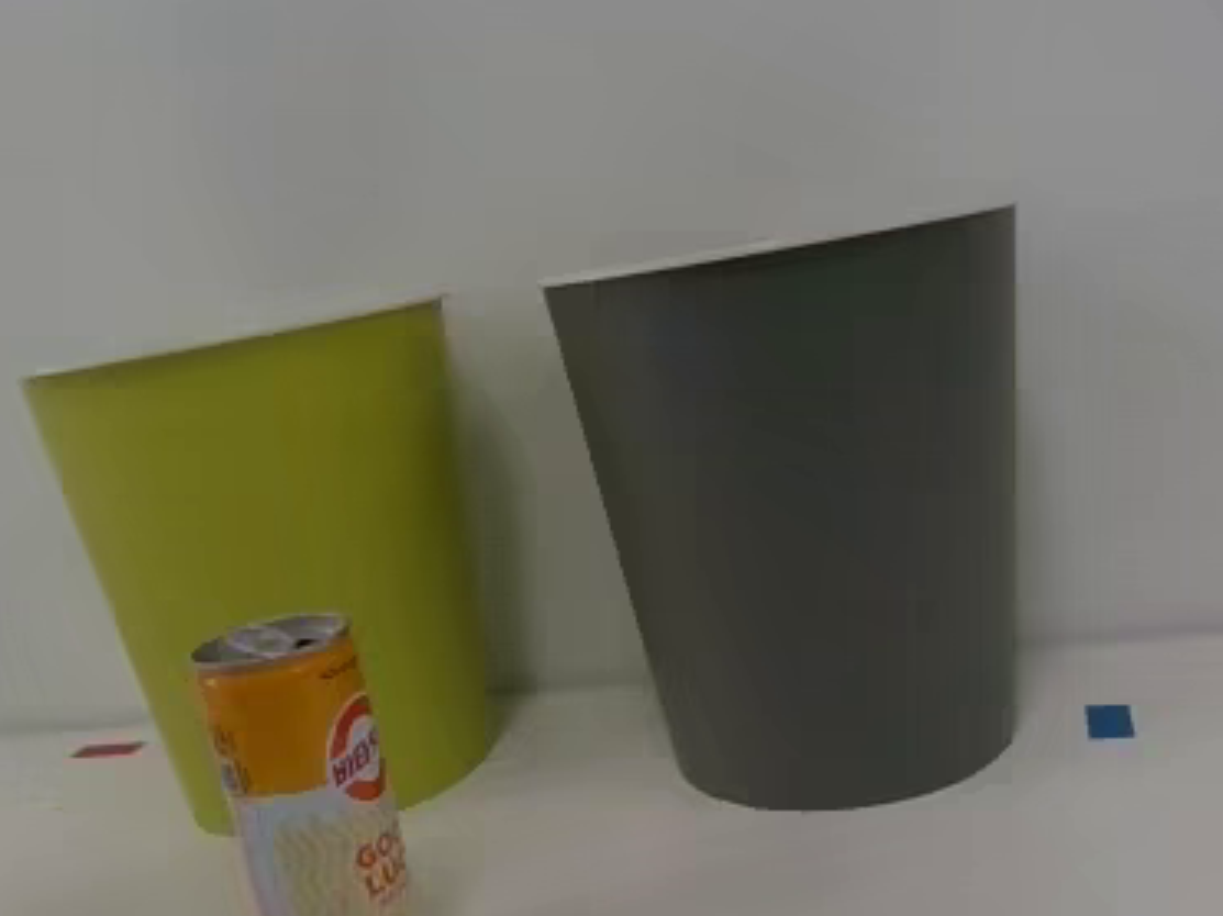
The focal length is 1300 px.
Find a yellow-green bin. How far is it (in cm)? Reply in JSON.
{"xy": [189, 502], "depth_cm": 54.2}
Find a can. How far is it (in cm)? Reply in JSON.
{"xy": [295, 736], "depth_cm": 40.8}
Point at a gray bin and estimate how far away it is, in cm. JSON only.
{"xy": [815, 515], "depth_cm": 49.1}
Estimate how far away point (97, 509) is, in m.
0.561
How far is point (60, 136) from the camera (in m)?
0.698
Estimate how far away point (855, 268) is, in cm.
45.5
